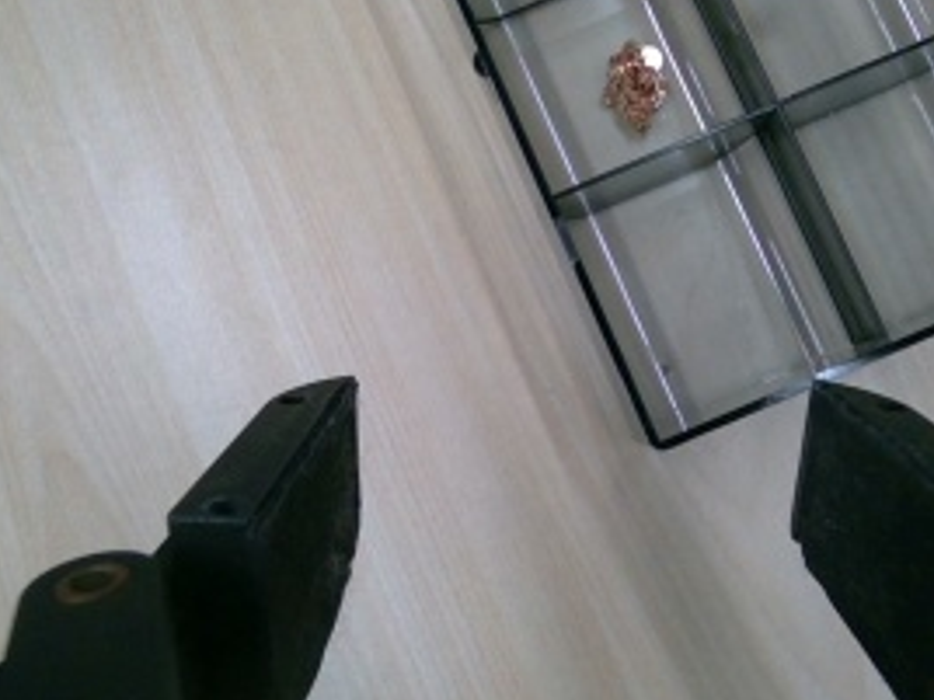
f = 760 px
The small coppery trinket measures 0.016 m across.
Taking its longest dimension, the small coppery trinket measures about 0.023 m.
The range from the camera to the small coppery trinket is 0.203 m.
